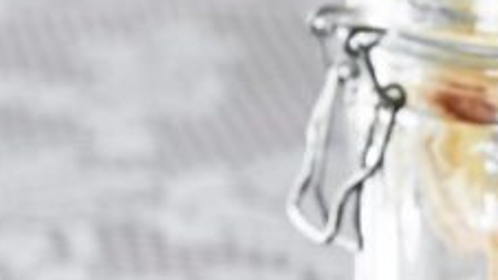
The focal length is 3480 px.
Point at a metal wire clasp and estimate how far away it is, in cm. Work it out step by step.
Position in the image: (322, 122)
Endpoints: (327, 243), (349, 14)
Size in the image = √((349 − 327)² + (243 − 14)²) = 230 px
Actual size ≈ 4.8 cm
Depth = focal length × actual size ÷ size in the image = 3480 × 4.8 ÷ 230 = 72.6 cm
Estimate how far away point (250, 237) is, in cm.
100.1
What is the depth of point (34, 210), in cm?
102.3
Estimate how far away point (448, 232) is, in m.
0.73
